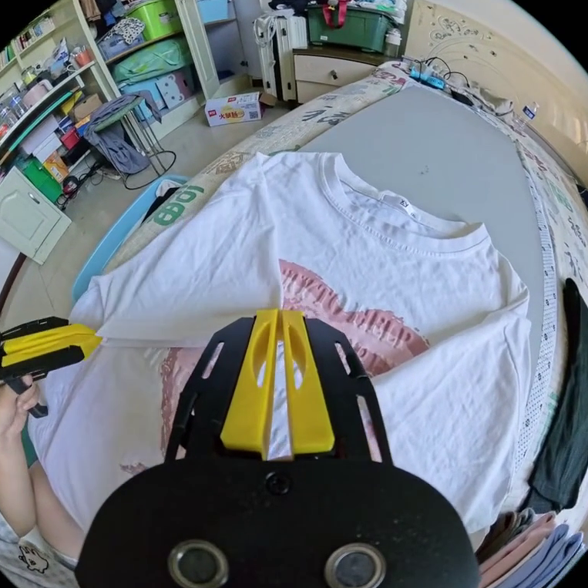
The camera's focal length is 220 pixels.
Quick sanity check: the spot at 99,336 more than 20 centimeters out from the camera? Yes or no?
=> Yes.
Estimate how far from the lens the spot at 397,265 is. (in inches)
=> 12.6 inches.
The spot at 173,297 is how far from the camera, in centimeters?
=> 30.9 centimeters.
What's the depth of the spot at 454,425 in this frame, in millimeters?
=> 222 millimeters.
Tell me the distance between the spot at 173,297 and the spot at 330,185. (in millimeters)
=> 343 millimeters.
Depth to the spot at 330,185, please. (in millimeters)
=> 388 millimeters.
